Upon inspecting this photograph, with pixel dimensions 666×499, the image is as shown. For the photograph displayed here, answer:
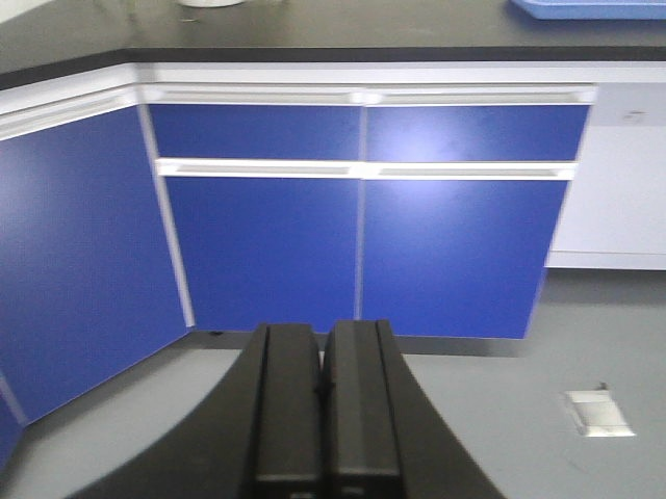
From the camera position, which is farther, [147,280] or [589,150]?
[589,150]

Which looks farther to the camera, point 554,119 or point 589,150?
point 589,150

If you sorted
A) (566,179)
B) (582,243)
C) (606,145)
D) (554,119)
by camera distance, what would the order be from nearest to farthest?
(554,119) → (566,179) → (606,145) → (582,243)

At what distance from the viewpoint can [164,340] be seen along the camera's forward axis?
1.140m

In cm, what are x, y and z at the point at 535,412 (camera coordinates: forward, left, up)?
(110.4, -45.6, -39.5)

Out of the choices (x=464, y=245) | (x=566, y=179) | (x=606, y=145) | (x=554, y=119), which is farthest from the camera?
(x=606, y=145)

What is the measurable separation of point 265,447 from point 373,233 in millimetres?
933

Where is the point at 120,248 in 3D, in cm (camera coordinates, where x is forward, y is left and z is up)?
(96.9, 37.9, -4.0)

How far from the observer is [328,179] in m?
0.947

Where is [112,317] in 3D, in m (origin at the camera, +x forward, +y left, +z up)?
(1.021, 0.413, -0.179)

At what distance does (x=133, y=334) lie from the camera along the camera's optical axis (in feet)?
3.524

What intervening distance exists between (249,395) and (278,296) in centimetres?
103.4

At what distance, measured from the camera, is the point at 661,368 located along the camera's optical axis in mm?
1189

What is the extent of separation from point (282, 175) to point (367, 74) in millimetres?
241

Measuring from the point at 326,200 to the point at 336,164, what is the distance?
77 millimetres

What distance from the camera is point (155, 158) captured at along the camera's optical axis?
3.083 ft

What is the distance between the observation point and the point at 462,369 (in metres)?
1.200

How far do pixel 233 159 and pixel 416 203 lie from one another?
13.79 inches

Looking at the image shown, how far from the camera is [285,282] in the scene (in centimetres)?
108.8

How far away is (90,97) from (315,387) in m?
0.851

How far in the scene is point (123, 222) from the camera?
0.950 m

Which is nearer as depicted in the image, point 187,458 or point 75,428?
point 187,458

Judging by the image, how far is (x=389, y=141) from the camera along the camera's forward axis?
900mm
